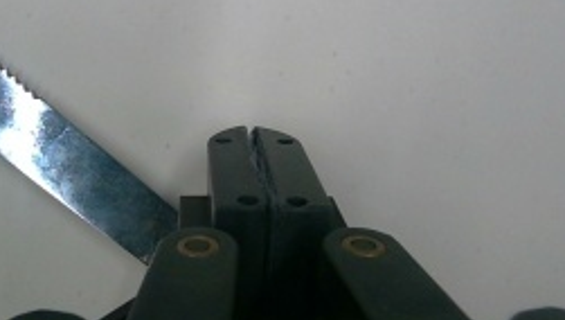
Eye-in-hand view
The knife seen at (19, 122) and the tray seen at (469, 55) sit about 10.3 cm from each other.
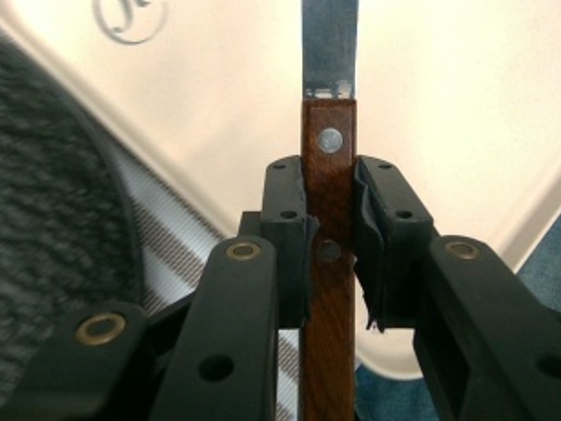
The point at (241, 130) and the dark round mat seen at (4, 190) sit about 9.5 cm from each other.
